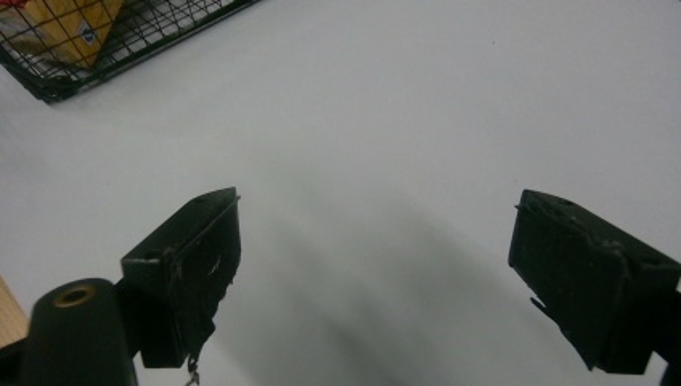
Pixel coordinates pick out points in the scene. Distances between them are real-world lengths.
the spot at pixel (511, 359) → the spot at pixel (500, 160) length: 11.1 centimeters.
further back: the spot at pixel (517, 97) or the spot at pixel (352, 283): The spot at pixel (517, 97).
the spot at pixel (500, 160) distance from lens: 21.0 centimeters.
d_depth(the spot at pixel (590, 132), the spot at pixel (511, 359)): 7.2 centimeters.
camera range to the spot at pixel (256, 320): 15.7 centimeters.
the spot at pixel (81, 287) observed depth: 6.1 centimeters.
